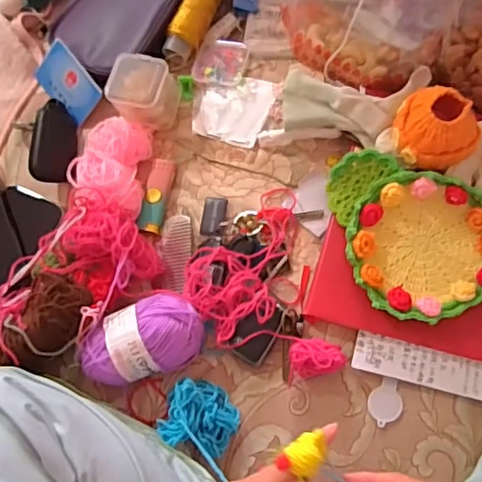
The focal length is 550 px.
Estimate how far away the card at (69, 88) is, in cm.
60.0
